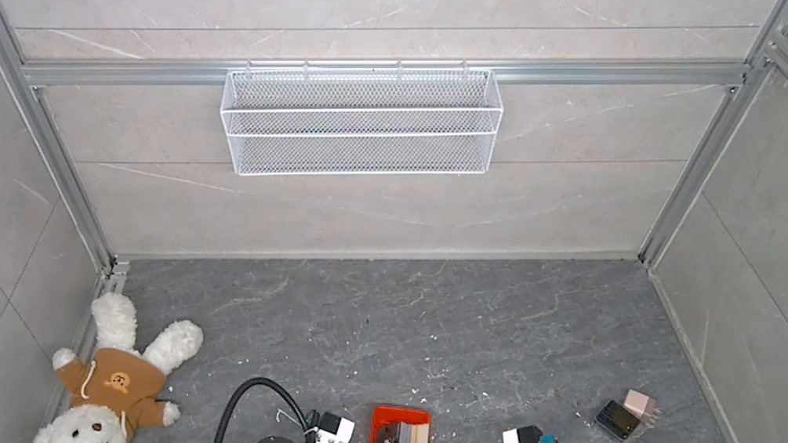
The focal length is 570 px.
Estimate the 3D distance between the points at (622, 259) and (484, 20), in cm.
64.1
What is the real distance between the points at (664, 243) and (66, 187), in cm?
122.2
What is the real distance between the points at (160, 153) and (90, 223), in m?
0.237
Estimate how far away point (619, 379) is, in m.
1.046
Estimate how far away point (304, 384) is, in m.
1.033
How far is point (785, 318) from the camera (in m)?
0.909
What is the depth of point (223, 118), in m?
0.867
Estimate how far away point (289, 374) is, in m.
1.047
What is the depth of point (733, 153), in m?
1.032
